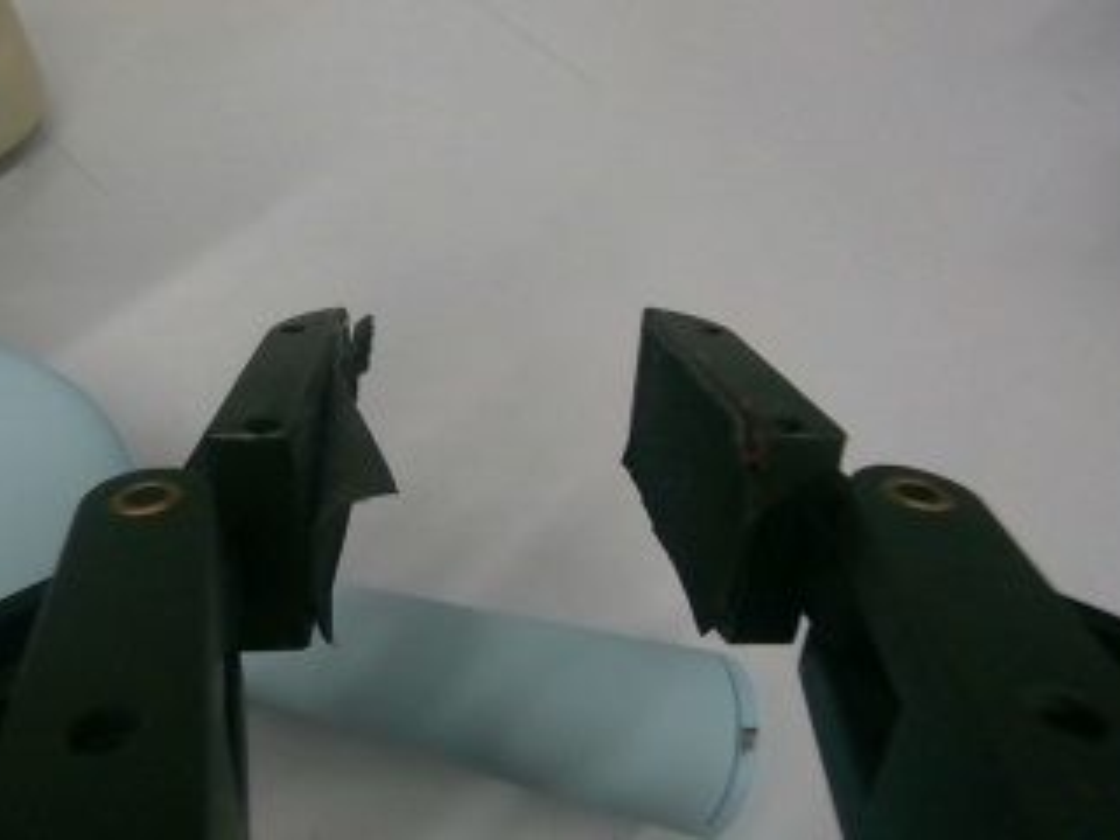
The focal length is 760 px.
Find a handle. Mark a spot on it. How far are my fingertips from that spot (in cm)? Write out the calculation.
Where the fingertips would meet: pixel (492, 387), depth: about 10.8 cm
Handle: pixel (540, 701), depth: about 11.9 cm
Ahead = object depth - fingertip depth = 11.9 - 10.8 = 1.1 cm
Right of the fingertips: about 0.8 cm
Down from the fingertips: about 4.9 cm
Total distance = sqrt(ahead^2 + right^2 + down^2) = sqrt(1.1^2 + 0.8^2 + 4.9^2) = 5.1 cm
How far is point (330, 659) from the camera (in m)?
0.12
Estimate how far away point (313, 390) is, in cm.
9.2
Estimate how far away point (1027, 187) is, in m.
0.21
